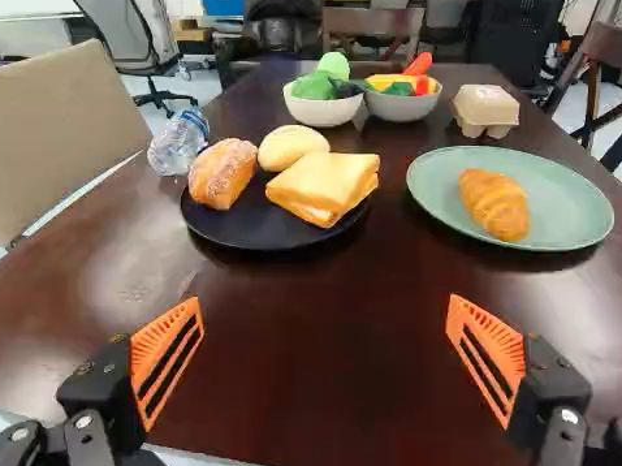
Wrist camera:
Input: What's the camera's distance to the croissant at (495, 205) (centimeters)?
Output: 36.2 cm
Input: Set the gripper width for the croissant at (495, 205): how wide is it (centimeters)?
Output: 6.6 cm
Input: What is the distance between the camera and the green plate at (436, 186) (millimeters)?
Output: 437 mm
